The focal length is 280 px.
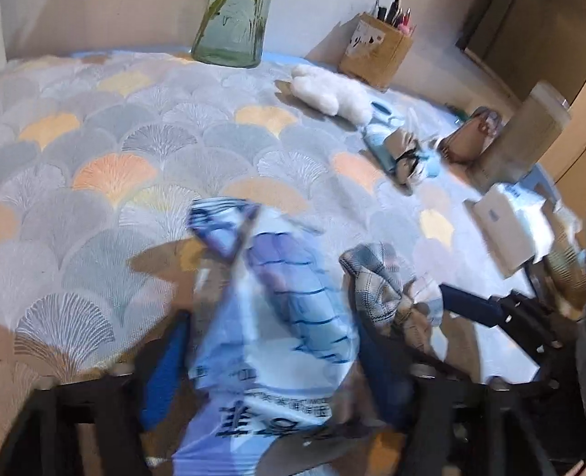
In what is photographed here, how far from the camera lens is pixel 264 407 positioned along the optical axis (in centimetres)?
7.1

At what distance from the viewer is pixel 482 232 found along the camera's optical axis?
0.27m

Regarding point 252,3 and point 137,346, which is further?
point 252,3

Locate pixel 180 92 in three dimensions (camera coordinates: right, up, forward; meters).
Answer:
(-0.102, 0.136, 0.221)

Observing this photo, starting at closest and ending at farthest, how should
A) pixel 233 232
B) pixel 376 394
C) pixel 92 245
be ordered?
1. pixel 376 394
2. pixel 233 232
3. pixel 92 245

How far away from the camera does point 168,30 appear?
28.5 centimetres

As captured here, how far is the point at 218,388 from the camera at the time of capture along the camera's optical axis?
0.249 ft

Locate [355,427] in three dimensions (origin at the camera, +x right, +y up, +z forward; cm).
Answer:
(2.5, -7.0, 8.6)

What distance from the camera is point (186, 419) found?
0.311 ft

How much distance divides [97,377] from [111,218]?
0.283ft

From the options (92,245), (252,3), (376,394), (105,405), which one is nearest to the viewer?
(105,405)

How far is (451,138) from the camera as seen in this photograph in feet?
1.11

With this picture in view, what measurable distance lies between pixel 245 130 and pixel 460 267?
220 millimetres

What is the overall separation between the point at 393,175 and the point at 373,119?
7.9 cm

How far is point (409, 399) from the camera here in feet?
0.21

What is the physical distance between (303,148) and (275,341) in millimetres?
178

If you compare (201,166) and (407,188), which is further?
(407,188)

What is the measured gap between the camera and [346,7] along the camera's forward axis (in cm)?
33.8

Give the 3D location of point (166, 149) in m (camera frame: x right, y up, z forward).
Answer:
(-0.087, 0.062, 0.176)

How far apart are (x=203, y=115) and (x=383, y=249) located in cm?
17.6

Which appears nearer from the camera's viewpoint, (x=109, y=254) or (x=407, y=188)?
(x=109, y=254)

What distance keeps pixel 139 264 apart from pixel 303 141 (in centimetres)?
16.9

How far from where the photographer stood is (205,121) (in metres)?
0.21
